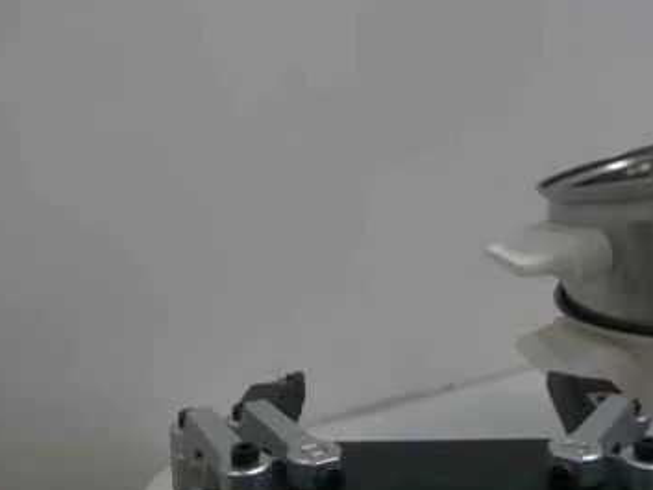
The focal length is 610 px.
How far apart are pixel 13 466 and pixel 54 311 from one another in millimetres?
183

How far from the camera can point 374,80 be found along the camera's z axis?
24.81 inches

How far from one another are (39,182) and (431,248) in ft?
1.360

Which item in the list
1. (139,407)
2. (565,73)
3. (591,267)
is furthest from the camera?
(139,407)

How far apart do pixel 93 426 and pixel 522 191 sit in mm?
533

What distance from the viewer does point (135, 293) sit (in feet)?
2.210

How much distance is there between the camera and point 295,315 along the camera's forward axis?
66.8 cm

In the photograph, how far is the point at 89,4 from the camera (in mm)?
636

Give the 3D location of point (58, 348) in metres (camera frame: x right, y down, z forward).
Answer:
(-0.284, 0.111, 0.686)

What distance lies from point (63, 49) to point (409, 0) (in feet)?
1.163

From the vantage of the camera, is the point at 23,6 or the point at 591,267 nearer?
the point at 591,267

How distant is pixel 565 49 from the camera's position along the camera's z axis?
0.615m

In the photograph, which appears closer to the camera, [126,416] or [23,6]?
[23,6]

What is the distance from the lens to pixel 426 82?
0.628 meters

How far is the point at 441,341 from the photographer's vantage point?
663 millimetres

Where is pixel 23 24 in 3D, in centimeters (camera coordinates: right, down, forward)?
(-30.1, -22.1, 64.2)

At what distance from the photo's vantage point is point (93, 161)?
0.657 meters

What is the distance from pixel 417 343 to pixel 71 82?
45.1 centimetres

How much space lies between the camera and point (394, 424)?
61.6 cm

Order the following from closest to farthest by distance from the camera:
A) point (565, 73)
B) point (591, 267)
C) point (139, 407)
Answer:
point (591, 267) < point (565, 73) < point (139, 407)

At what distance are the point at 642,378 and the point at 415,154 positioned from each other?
15.67 inches

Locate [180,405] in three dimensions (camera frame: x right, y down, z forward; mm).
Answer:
(-157, 176, 689)
